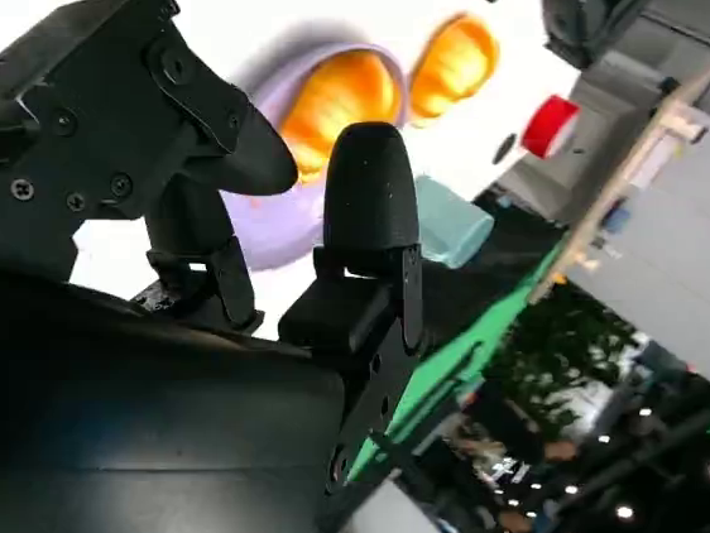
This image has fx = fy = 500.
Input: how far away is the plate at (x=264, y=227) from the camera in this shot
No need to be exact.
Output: Approximately 39 cm.
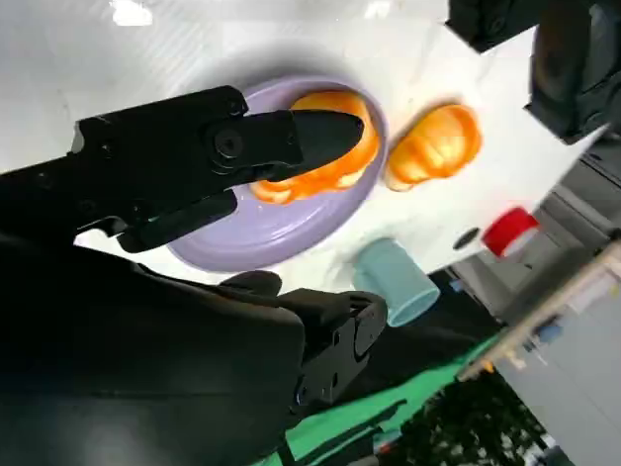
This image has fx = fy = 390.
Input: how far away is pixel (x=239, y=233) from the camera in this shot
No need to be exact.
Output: Approximately 34 cm.
